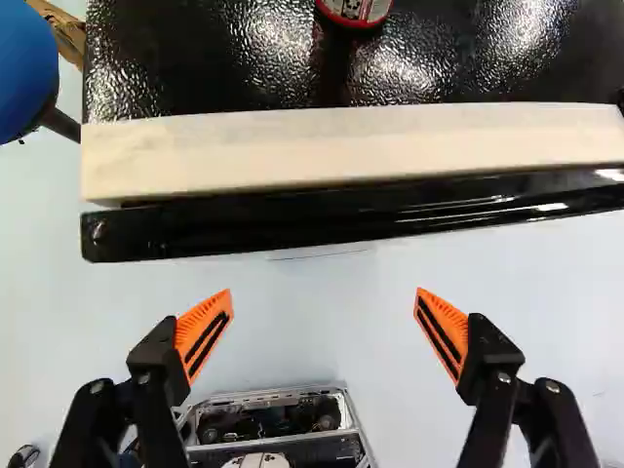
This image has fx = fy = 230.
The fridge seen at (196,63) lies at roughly 16 cm from the camera.
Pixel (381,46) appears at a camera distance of 17 cm.
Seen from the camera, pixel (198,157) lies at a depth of 15 cm.
